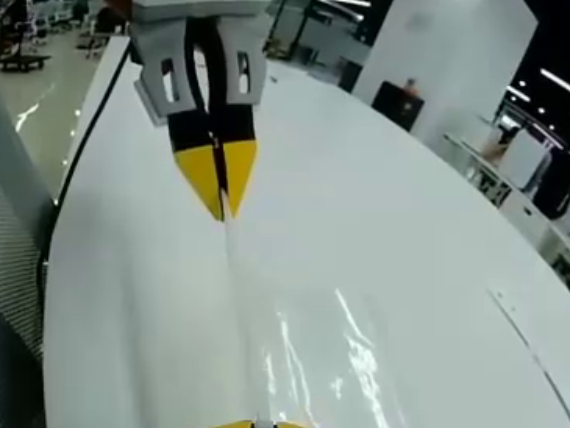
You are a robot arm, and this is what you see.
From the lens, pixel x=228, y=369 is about 8.2 in away.
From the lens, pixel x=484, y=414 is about 9.8 in away.
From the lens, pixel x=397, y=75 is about 94.4 in away.
